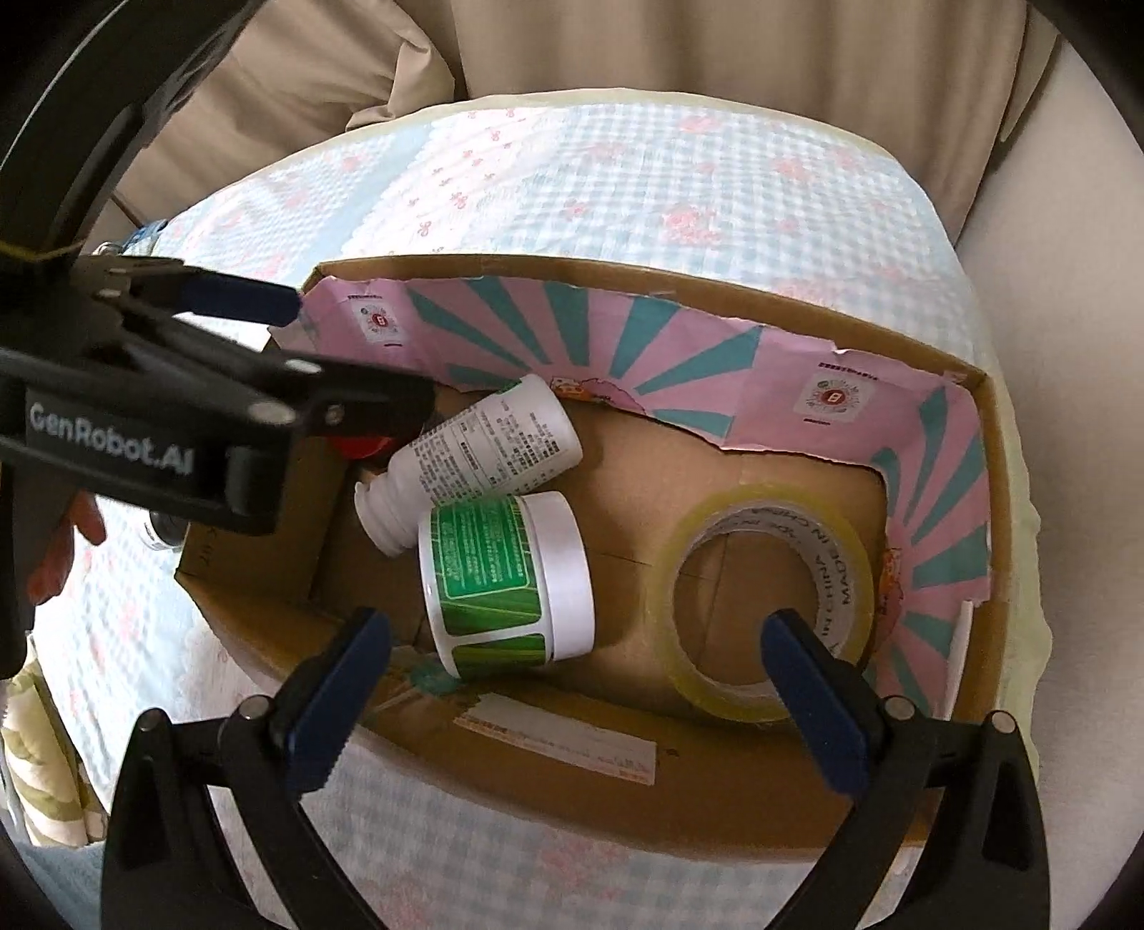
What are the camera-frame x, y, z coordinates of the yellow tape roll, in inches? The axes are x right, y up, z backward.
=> (3.4, -1.8, -7.0)
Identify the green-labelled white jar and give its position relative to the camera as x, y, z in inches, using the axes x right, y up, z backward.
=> (-0.9, -1.1, -5.2)
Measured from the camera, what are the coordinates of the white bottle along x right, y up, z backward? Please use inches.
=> (-1.5, 0.6, -6.9)
